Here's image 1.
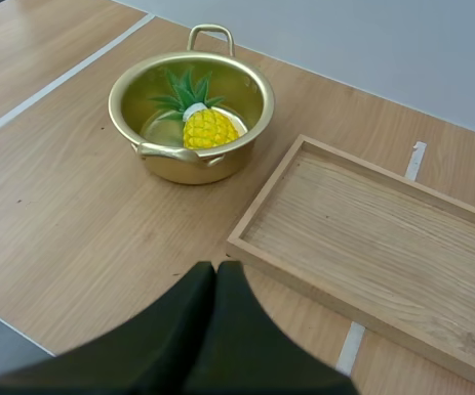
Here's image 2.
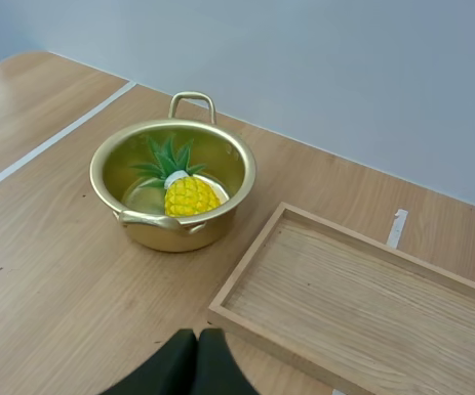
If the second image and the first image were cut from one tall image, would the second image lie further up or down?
up

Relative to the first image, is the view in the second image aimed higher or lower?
higher

